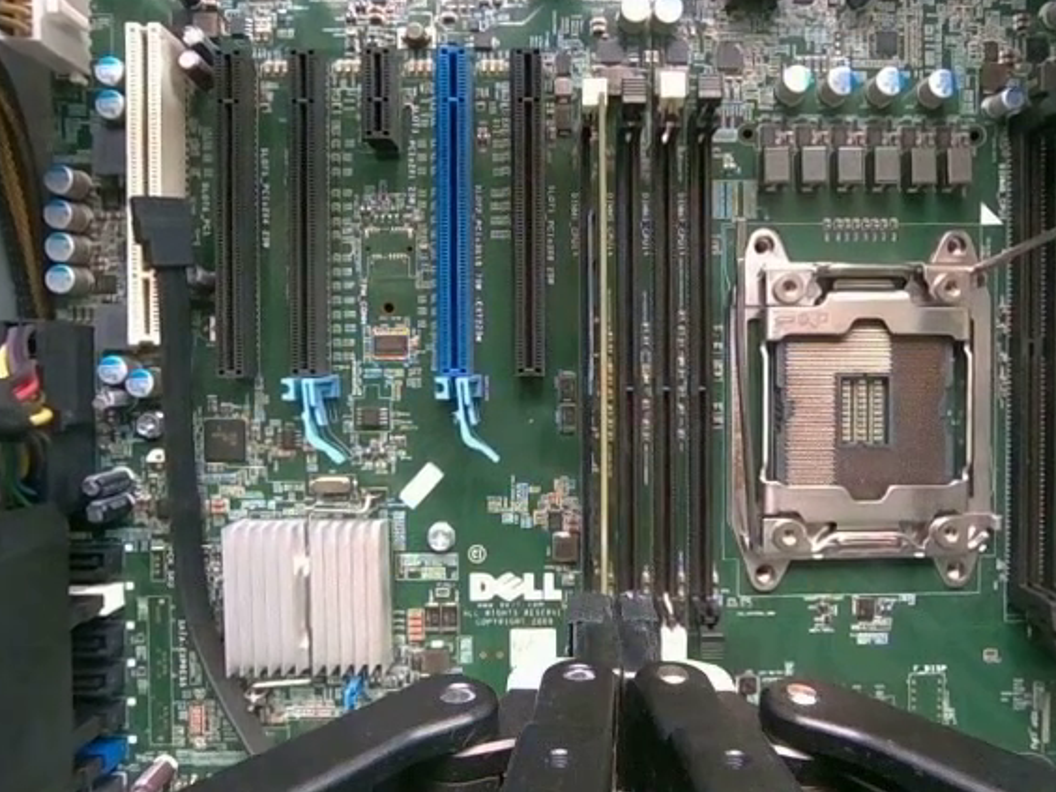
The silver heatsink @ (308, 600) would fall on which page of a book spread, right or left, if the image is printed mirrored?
Right
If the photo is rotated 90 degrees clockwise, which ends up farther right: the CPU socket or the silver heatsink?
The CPU socket
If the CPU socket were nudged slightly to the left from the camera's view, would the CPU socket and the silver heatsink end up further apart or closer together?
Closer together
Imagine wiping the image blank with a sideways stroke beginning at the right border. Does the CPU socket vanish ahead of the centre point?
Yes
